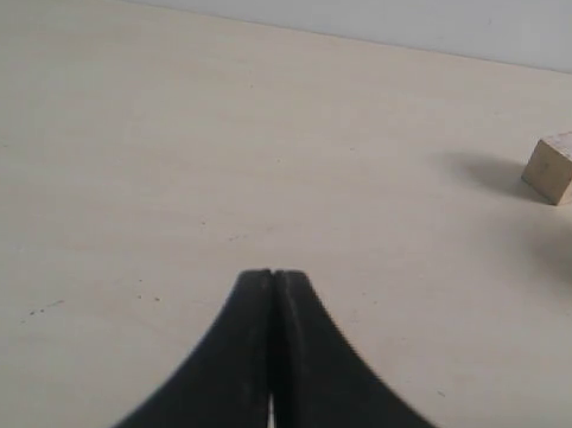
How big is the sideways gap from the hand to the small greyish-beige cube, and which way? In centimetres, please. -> Right: 22.2 cm.
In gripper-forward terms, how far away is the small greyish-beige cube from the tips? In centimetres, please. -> Approx. 31.7 cm.
